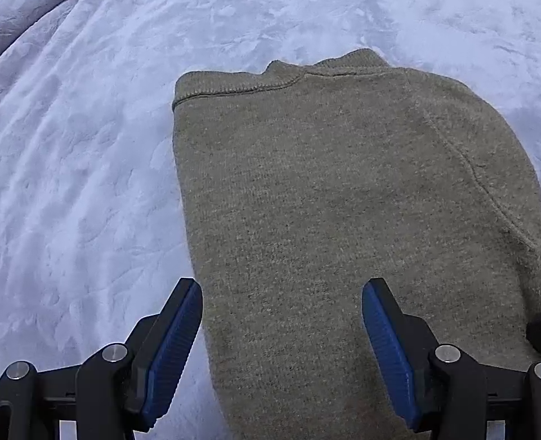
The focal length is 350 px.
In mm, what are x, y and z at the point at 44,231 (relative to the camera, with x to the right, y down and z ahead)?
(-189, 13, 247)

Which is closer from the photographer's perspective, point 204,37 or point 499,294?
point 499,294

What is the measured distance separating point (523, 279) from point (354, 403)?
10.9cm

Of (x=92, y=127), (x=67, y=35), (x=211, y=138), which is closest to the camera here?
(x=211, y=138)

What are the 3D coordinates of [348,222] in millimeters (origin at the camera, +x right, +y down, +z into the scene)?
(41, 1, 181)

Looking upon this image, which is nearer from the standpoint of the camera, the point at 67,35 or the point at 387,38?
the point at 387,38

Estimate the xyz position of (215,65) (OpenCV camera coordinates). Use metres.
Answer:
(-0.054, -0.148, 0.310)

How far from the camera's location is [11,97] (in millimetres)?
333

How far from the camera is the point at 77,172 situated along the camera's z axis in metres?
0.272

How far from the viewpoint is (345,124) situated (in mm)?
219

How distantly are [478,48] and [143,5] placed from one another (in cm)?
40.9

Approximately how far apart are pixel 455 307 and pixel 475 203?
60mm

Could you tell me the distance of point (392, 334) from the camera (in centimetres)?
8.8

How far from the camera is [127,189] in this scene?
256 mm

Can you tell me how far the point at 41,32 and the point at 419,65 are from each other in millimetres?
511

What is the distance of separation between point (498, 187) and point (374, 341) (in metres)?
0.131

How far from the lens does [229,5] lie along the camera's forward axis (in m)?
0.351

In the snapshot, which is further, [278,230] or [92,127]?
[92,127]

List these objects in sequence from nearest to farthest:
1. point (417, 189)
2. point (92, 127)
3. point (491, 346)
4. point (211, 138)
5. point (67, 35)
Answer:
point (491, 346) → point (417, 189) → point (211, 138) → point (92, 127) → point (67, 35)

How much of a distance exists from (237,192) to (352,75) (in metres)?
0.132

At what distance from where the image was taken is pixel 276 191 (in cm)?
19.6

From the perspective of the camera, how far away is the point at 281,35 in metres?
0.320

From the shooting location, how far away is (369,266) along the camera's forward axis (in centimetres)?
16.9
